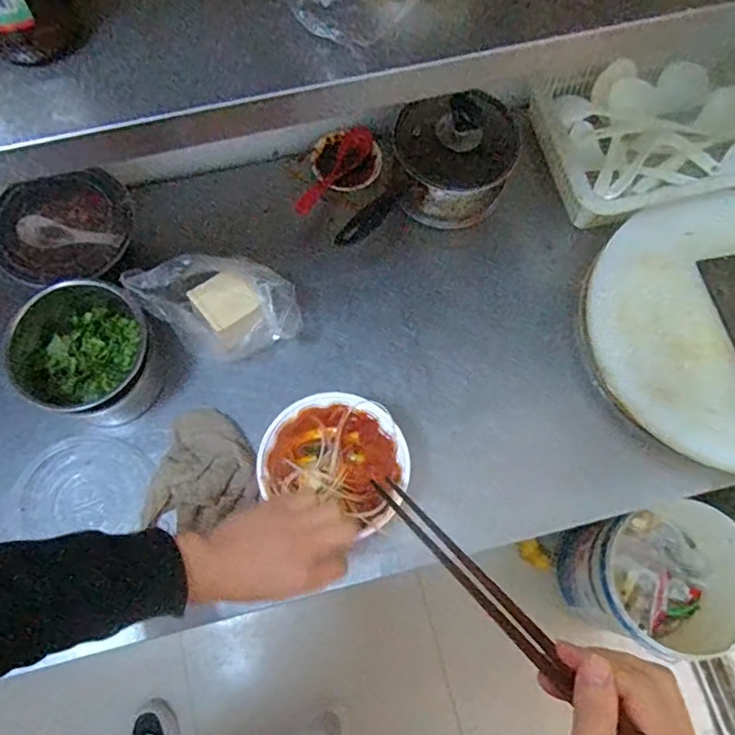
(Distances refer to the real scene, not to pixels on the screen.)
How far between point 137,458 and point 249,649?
2.905 feet

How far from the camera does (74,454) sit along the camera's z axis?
68.5cm

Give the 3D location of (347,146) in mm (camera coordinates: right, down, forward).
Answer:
(-30, -307, 834)

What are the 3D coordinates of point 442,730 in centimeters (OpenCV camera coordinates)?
(17.1, 84.6, 128.5)

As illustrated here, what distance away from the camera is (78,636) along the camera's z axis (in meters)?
0.382

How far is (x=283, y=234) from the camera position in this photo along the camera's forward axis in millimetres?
791

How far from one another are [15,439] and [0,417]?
1.55 inches

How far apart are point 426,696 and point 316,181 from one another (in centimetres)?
116.3

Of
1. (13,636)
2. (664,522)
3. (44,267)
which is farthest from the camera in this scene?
(664,522)

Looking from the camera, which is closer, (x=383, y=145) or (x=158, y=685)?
(x=383, y=145)

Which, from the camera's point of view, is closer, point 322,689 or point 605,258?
point 605,258

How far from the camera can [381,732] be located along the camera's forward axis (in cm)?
127.5

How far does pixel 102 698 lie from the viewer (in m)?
1.319

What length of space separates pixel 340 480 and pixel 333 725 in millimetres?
919

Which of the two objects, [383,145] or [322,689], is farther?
[322,689]

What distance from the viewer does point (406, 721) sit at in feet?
4.225

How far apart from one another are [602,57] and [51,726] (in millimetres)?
1716

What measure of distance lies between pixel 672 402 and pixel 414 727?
101.9 cm

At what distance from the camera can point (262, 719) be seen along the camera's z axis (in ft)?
4.280

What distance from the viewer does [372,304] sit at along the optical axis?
2.528 ft

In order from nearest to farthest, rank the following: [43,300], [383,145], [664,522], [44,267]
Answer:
1. [43,300]
2. [44,267]
3. [383,145]
4. [664,522]

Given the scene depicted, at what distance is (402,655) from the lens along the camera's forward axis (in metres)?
1.329

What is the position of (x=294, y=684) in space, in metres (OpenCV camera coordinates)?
(-0.180, 0.772, 1.335)
